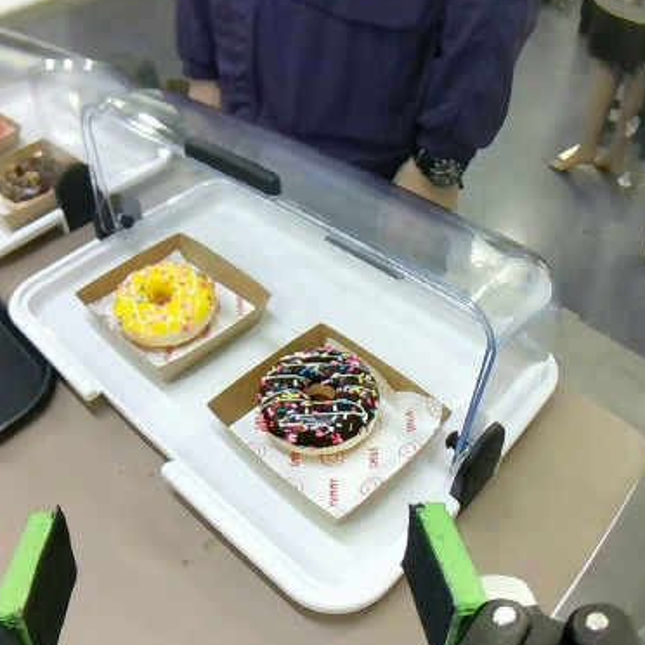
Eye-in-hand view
If a cloth is pulled across the picture starting from the right edge, which gets covered first: the yellow donut seen at (163, 306) or the sprinkled chocolate donut seen at (318, 397)?
The sprinkled chocolate donut.
When shrinking the frame from the left edge only, which survives the crop longest, the sprinkled chocolate donut seen at (318, 397) or the yellow donut seen at (163, 306)?
The sprinkled chocolate donut.
